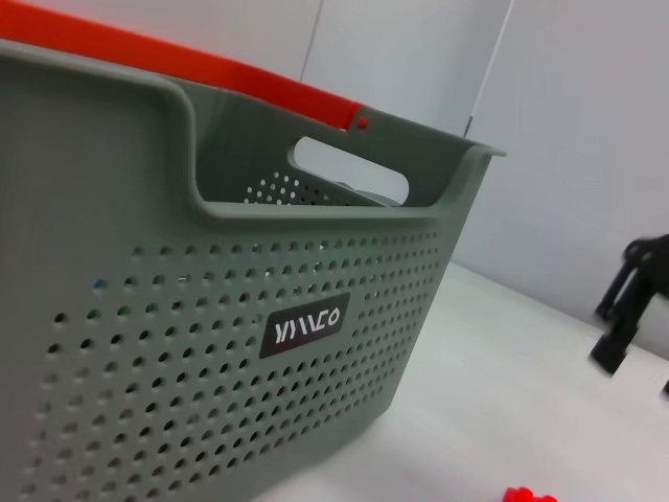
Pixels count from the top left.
1. What's the distance between the surface at (x=558, y=452) and the surface at (x=203, y=168)? Give it in centimeters. A rough figure will do. Leave out the unit.
35
2. What depth would a depth sensor at the camera report for the surface at (x=203, y=168)? Give it in centimeters. A rough figure will do. Leave out the unit.
53
3. Looking at this photo, what's the depth of the surface at (x=558, y=452)? Give it in centimeters. A rough figure will do. Leave out the unit.
47
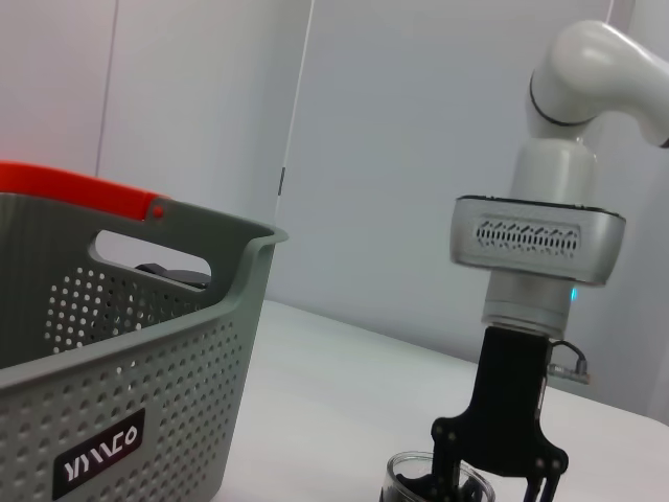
4. What's the distance between the surface at (x=46, y=220) and the surface at (x=417, y=226)? Give it in centimeters. A rough figure will do. Leave out the unit.
53
5. What depth would a depth sensor at the camera report for the surface at (x=435, y=392)? Give it in centimeters. A rough figure will do. Leave out the unit.
74
6. Looking at this photo, what's the depth of the surface at (x=417, y=226)? Give it in centimeters. A rough figure will do. Leave out the unit.
90
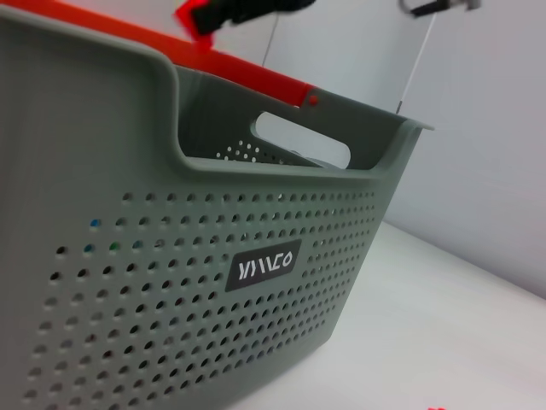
7. What's the distance between the surface at (x=44, y=158) and the surface at (x=461, y=121)? Give it in centimeters. A rough figure will do. Leave out the unit.
79
8. What depth would a depth sensor at the camera report for the surface at (x=387, y=389)? Give it in centimeters. A rough figure will do. Leave out the unit.
40
9. Looking at this photo, what's the depth of the surface at (x=461, y=121)? Give it in centimeters. A rough figure will do. Leave out the unit.
85
